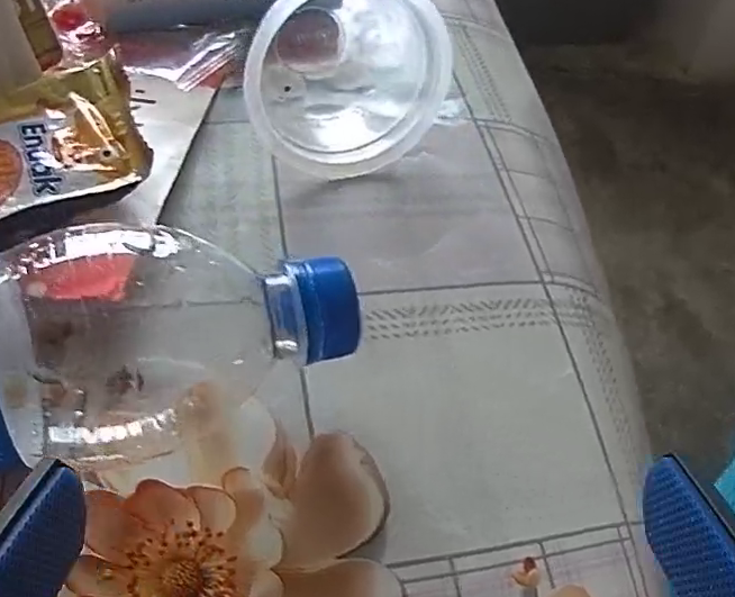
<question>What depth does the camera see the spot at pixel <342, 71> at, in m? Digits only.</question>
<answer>0.323</answer>
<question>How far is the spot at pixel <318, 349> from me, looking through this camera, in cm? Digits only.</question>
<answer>19.0</answer>
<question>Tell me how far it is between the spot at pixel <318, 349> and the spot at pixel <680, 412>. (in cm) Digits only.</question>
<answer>73.7</answer>
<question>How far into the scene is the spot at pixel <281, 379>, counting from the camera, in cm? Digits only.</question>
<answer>22.2</answer>
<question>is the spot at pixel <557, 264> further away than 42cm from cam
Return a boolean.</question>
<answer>False</answer>
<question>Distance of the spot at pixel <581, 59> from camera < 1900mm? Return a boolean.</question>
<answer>True</answer>
